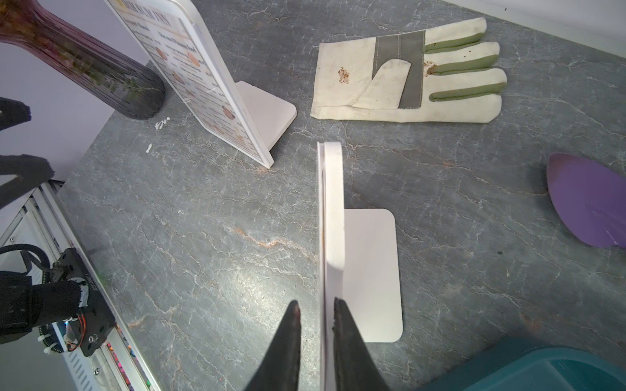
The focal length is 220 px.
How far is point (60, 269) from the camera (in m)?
0.423
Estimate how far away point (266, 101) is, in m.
0.376
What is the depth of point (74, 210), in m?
0.473
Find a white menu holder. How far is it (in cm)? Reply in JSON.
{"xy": [248, 117], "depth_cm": 26.1}
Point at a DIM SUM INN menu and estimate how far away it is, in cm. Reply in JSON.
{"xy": [159, 30], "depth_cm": 21.3}
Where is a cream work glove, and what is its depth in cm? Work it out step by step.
Pixel: (418, 76)
Endpoints: (408, 32), (408, 122)
Size in pixels = 122 − 32 = 90 px
Actual size ≈ 13.5 cm
Depth = focal length × actual size / size in pixels = 220 × 13.5 / 90 = 33.0 cm
